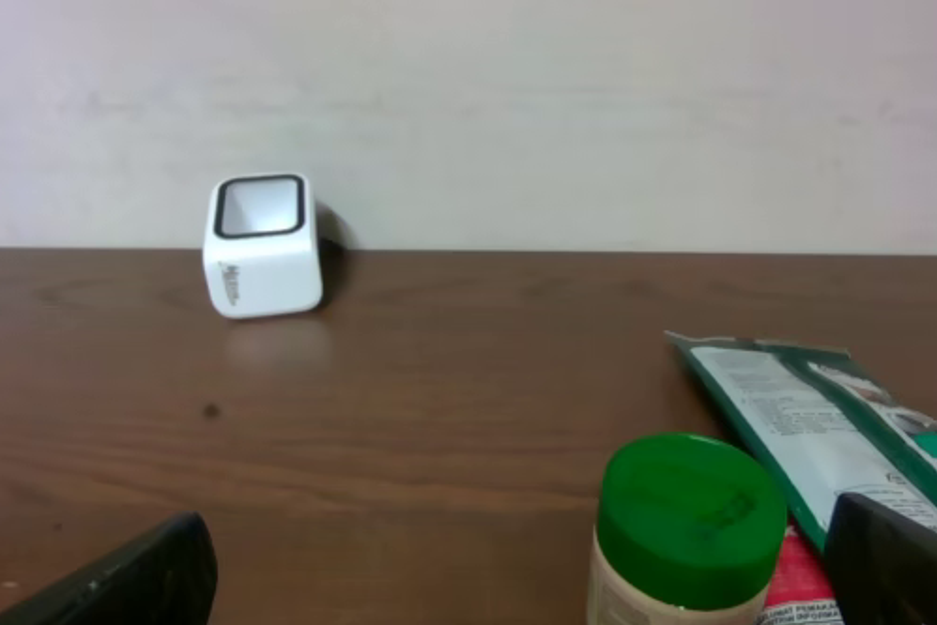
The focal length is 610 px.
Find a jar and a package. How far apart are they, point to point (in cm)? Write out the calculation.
Jar: at (693, 513), depth ~ 21.0 cm
Package: at (827, 430), depth ~ 30.5 cm
Difference in the image plane ~ 9.8 cm
Depth difference = 30.5 - 21.0 = 9.5 cm
Straight-line distance = sqrt(difference in the image plane**2 + depth difference**2) = sqrt(9.8**2 + 9.5**2) = 13.6 cm
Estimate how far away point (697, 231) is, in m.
0.592
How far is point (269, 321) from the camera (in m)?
0.500
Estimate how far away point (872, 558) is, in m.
0.083
